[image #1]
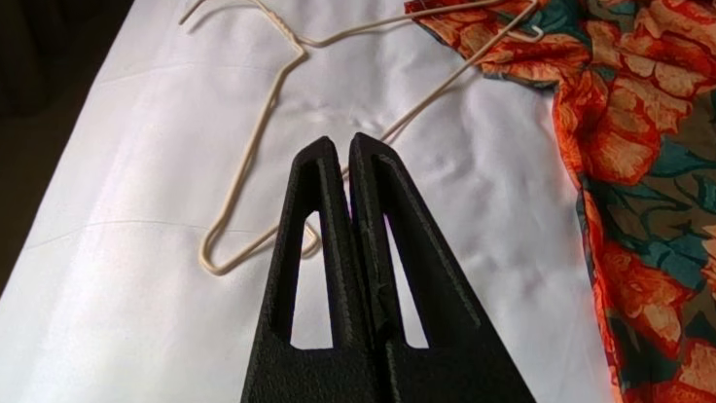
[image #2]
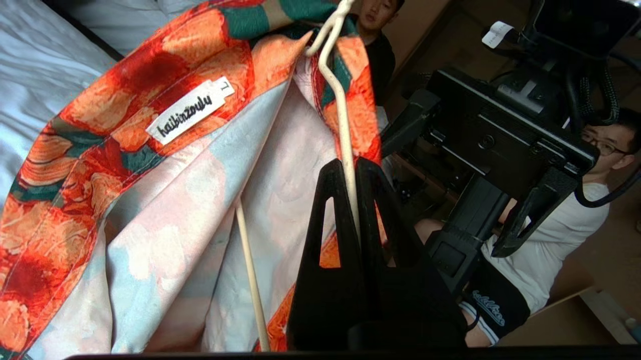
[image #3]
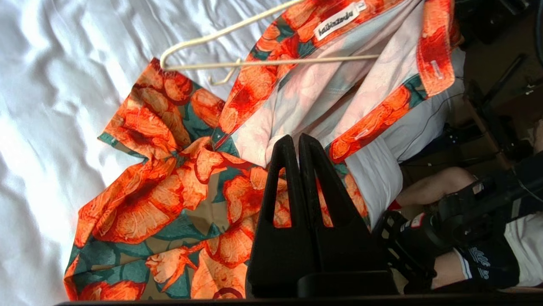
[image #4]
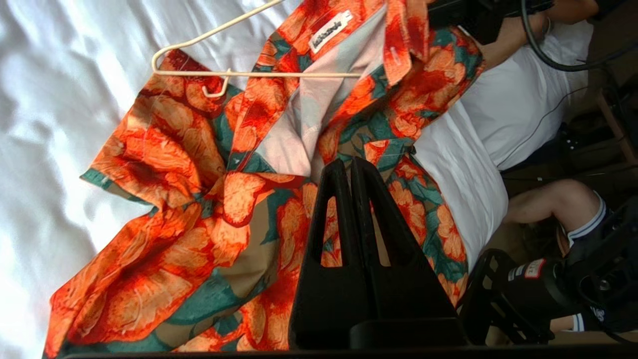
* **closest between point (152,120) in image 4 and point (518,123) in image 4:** Point (152,120) in image 4
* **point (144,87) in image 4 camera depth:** 28.4 cm
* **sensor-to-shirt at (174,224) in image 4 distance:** 23.9 cm
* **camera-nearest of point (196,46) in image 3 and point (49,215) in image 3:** Point (49,215) in image 3
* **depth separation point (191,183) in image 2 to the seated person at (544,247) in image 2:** 100.0 cm
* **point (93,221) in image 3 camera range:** 25.7 cm
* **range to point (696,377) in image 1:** 35.0 cm
